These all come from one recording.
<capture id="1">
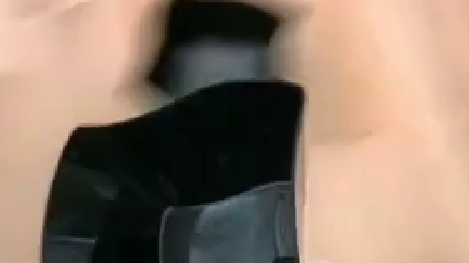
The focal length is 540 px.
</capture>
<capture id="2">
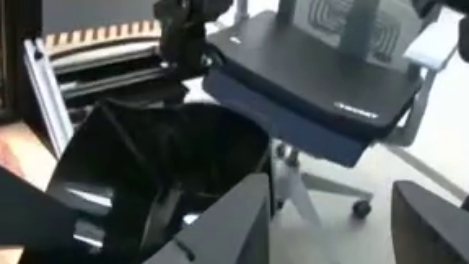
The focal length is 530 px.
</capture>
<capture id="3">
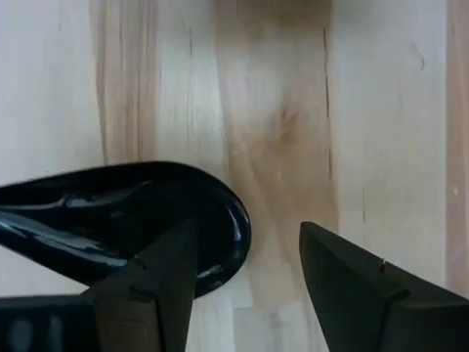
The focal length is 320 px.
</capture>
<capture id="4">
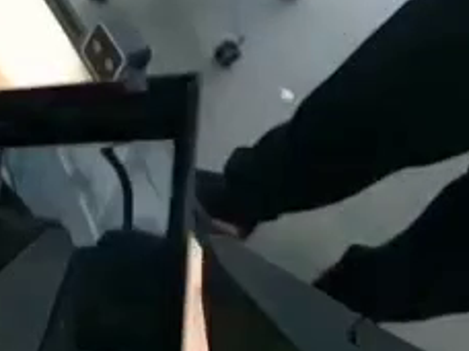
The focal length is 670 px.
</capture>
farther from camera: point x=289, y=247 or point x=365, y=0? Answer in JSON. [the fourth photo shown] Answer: {"estimate": "point x=365, y=0"}
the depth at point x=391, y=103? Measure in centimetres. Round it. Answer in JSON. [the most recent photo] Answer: {"estimate_cm": 96}
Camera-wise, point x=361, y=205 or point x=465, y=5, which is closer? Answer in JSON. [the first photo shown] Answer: {"estimate": "point x=361, y=205"}
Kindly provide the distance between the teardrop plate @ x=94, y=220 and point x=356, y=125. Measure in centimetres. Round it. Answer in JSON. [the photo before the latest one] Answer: {"estimate_cm": 10}
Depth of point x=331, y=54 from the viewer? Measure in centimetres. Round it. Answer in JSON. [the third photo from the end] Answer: {"estimate_cm": 160}
